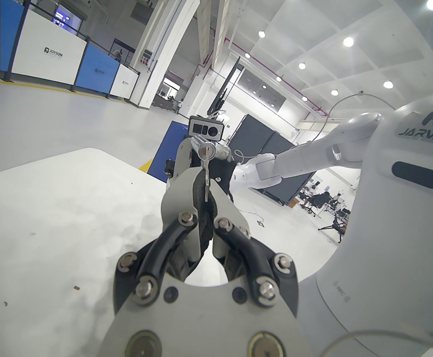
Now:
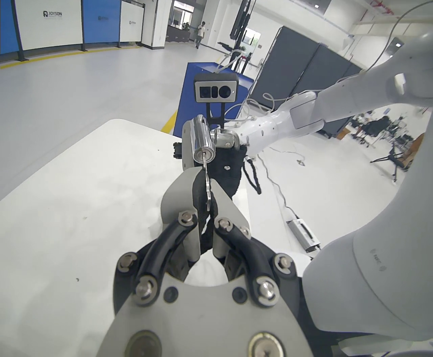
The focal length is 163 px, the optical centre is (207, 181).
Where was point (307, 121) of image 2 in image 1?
[269, 175]
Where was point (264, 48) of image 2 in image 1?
[231, 128]
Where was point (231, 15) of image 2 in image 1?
[209, 99]
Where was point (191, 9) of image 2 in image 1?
[177, 88]
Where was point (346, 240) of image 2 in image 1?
[310, 280]
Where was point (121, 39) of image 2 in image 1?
[111, 92]
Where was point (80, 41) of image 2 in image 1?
[71, 82]
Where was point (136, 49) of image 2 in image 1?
[123, 104]
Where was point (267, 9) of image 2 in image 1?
[236, 101]
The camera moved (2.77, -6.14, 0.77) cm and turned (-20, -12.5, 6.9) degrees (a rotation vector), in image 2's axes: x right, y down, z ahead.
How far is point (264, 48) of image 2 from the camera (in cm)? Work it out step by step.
In image 1: (231, 128)
Lens distortion: too large to triangulate
Depth by eye ≈ 528.2 cm
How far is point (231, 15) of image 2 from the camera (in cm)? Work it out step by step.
In image 1: (209, 99)
Lens distortion: too large to triangulate
Depth by eye ≈ 523.5 cm
